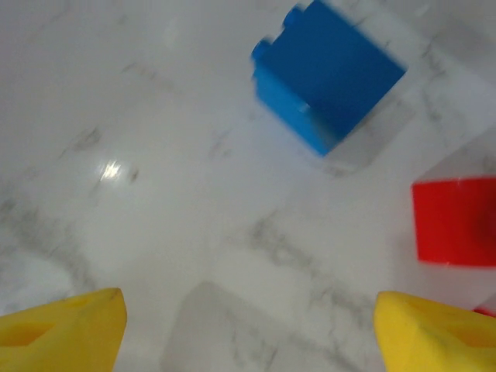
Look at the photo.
(1) In image coordinates where y increases downward, which object has the smaller y value: the red lego @ <453, 221> or the blue lego @ <329, 74>?
Solution: The blue lego.
(2) Suppose someone rolled the red lego @ <453, 221> directly at the blue lego @ <329, 74>. Would it head toward the right or left of the photo?
Solution: Left.
(3) After rotating the frame by 180°, which direction from the red lego @ <453, 221>, left or right, would you look to find the blue lego @ <329, 74>?
Solution: Right.
